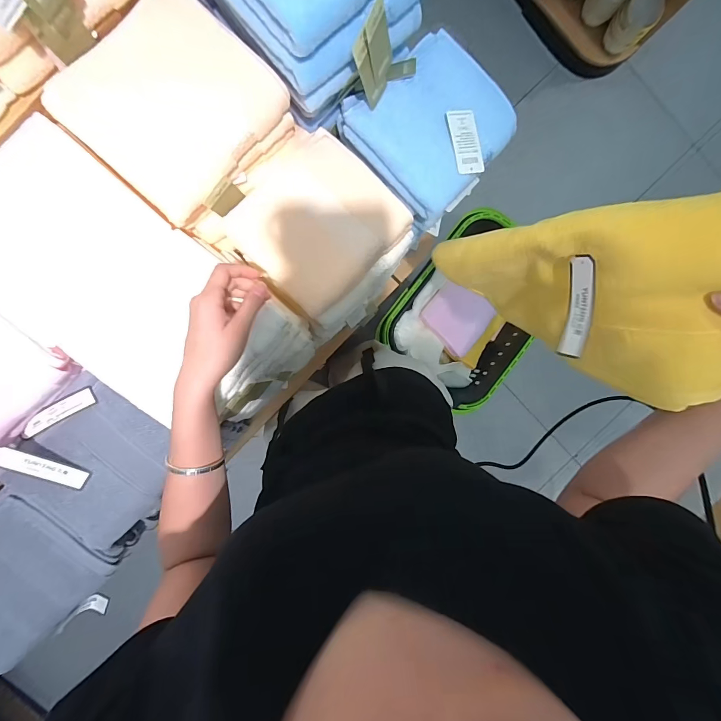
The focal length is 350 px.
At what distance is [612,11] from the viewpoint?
121.3cm

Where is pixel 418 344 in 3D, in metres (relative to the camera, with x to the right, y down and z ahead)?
(0.170, -0.048, 1.040)

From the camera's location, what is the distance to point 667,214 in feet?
0.892

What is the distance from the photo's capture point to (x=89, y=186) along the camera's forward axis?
0.418 meters

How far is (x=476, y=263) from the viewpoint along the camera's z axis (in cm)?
45.0

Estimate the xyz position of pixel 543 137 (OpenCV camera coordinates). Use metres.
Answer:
(0.803, -0.976, 1.556)

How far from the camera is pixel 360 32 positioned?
35.8 centimetres

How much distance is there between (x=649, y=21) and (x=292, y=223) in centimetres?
163.9

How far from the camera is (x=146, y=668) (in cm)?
20.7

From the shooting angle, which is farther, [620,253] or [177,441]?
[177,441]

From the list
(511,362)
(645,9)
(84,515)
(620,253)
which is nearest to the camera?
(620,253)

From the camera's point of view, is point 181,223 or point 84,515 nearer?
point 181,223

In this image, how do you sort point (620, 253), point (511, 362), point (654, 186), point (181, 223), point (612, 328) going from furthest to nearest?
point (654, 186) > point (511, 362) > point (181, 223) > point (612, 328) > point (620, 253)

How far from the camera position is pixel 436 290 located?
1.012 meters

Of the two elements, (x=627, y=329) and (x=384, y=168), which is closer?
(x=627, y=329)

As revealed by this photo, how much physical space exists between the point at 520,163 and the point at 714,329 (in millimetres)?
1714

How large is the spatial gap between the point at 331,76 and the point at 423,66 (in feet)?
0.499

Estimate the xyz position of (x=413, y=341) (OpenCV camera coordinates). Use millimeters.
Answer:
(153, -55, 1032)

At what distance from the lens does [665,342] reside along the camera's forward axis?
0.312 meters

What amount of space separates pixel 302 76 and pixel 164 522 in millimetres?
480

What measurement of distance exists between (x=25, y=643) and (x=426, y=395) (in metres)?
0.621

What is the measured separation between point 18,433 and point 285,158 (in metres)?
0.470

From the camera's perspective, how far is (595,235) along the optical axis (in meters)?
0.313
